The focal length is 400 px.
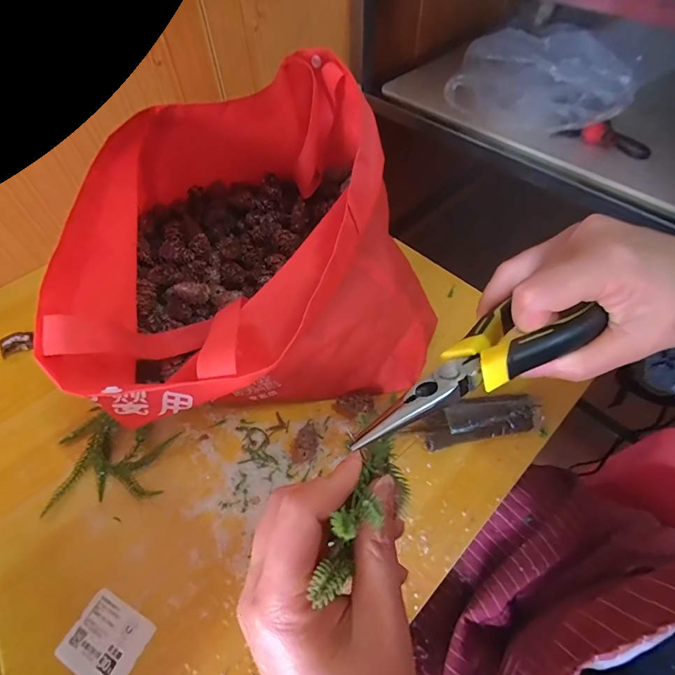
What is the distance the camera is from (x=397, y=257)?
1.329 feet

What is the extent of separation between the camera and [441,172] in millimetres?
702

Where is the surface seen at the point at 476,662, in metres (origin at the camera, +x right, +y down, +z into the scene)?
(0.116, 0.270, 0.332)

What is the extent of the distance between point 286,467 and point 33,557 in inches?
8.73

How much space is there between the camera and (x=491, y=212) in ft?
2.304

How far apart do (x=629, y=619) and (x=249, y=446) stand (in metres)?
0.296

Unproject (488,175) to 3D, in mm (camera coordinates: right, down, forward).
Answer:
(240, -257, 633)

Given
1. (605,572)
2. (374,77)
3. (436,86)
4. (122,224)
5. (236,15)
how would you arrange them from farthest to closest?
(436,86), (374,77), (236,15), (605,572), (122,224)

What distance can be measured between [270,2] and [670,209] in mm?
586

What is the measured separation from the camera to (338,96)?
418mm

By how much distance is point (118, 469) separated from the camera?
0.358 m

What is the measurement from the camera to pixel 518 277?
0.220m

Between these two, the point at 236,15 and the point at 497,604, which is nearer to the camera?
the point at 497,604

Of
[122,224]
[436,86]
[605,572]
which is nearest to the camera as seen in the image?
[122,224]

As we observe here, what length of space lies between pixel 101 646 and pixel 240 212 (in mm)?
431

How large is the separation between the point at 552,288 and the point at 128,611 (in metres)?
0.375

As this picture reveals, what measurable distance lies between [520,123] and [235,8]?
0.430 meters

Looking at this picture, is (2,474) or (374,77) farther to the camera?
(374,77)

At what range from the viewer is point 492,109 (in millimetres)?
632

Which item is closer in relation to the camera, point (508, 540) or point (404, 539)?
point (404, 539)

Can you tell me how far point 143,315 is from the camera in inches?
15.79

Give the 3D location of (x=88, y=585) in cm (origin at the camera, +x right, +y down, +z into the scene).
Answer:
(-20.2, 20.2, 32.4)

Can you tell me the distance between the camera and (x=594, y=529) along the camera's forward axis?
0.367 meters
